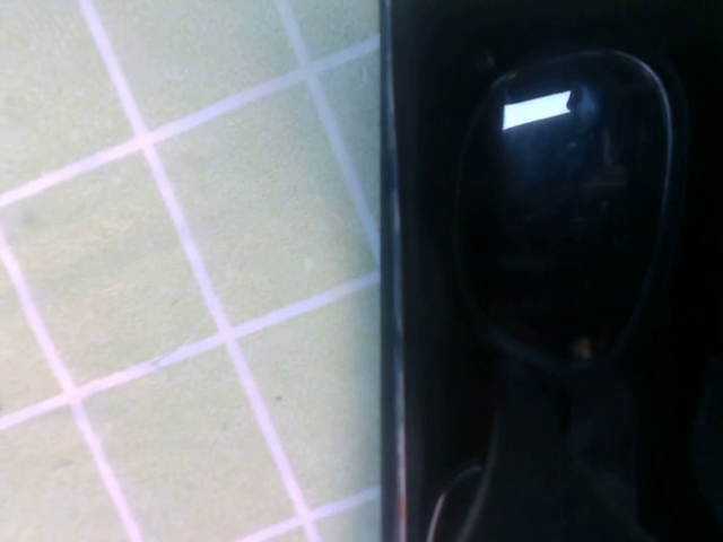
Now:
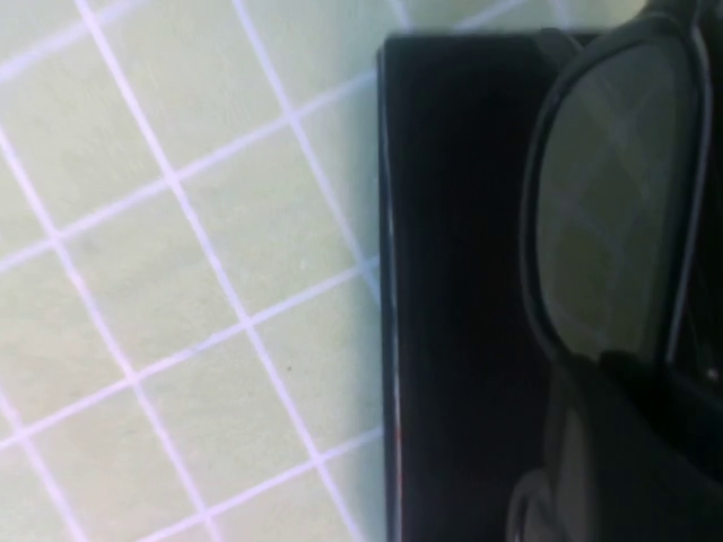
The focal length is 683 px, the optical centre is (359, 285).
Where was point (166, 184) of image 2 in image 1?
[137, 147]
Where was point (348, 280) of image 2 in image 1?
[365, 290]
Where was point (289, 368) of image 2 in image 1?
[279, 398]
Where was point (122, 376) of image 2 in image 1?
[59, 391]
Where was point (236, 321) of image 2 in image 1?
[214, 331]
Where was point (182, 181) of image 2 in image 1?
[158, 144]
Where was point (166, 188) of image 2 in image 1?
[136, 151]
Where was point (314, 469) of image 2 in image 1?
[300, 529]
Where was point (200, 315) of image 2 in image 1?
[168, 320]
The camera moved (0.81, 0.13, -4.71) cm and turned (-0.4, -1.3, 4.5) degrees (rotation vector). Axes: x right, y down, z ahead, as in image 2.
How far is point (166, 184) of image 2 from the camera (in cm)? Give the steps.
Same point in image 1: (137, 147)
Lens distortion: small
Without the rotation = (137, 147) rotated by (0.4, 1.3, -4.5) degrees = (143, 160)
Disparity in y = 160 - 184 = -24 px
Pixels from centre = 160 - 285 = -125 px
Depth = (focal length * move down - pixels from centre * move ahead) / disparity = (683 * 0.13 - (-125) * (-4.71)) / (-24) = (88.79 - 588.75) / (-24) = -499.96 / (-24) = 20.8 cm
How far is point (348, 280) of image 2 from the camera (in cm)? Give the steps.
Same point in image 1: (365, 290)
Lens distortion: small
Without the rotation = (365, 290) rotated by (0.4, 1.3, -4.5) degrees = (381, 284)
Disparity in x = 381 - 348 = 33 px
Pixels from centre = 381 - 359 = 22 px
Depth = (focal length * move right - pixels from centre * move ahead) / disparity = (683 * 0.81 - 22 * (-4.71)) / 33 = (553.23 - (-103.62)) / 33 = 656.85 / 33 = 19.9 cm
